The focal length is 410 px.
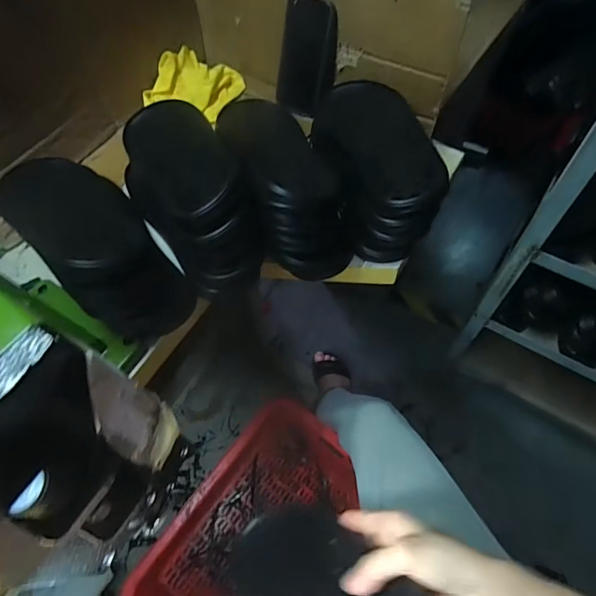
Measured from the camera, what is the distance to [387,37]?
0.60 m

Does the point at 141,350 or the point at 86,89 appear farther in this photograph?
the point at 86,89

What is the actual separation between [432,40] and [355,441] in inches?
23.35

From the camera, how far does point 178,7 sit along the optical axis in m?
0.70

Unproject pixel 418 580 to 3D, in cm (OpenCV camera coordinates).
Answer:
(9.1, 21.5, 31.3)

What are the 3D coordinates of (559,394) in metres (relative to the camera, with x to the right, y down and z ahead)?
(0.657, 0.242, 1.030)

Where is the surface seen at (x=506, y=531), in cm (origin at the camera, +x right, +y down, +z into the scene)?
(57.4, 64.1, 112.9)

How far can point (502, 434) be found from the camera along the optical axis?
1.17 metres

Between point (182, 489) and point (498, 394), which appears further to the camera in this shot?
point (498, 394)

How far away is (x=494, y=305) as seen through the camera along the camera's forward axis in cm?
82.0

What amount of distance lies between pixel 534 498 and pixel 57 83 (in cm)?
140.6

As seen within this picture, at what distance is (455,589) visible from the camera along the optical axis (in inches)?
12.33

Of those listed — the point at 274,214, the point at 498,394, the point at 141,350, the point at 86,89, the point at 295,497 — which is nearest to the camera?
the point at 274,214

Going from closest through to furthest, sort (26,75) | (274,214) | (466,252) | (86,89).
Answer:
(274,214) < (26,75) < (86,89) < (466,252)

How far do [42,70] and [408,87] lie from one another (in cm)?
53.3

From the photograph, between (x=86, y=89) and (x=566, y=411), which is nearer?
(x=86, y=89)

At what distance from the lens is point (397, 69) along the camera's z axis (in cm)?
61.5

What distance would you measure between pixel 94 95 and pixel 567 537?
1.44 meters

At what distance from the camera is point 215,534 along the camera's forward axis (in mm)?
943

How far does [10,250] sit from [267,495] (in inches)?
30.31

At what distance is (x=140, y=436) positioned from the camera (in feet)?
0.53

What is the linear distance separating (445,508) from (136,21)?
849 millimetres

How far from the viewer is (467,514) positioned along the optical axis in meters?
0.53
